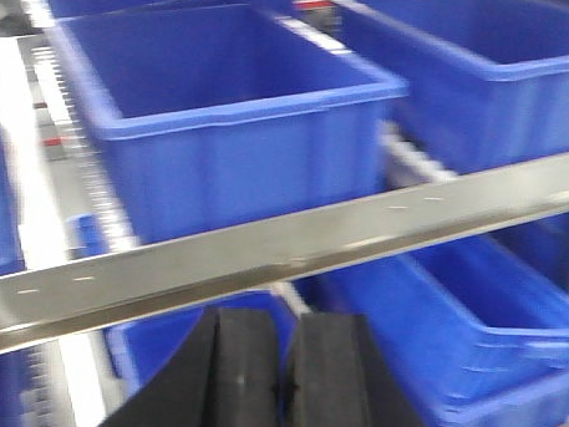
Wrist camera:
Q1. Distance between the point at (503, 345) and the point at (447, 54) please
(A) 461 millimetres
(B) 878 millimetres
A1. A

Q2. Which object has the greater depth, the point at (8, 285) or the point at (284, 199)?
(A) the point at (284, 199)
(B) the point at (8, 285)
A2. A

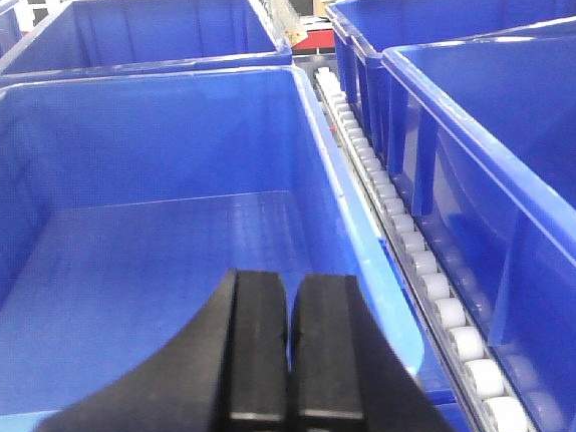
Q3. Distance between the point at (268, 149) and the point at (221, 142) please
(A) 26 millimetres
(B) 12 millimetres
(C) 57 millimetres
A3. C

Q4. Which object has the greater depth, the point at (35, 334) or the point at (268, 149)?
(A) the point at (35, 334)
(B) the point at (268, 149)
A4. B

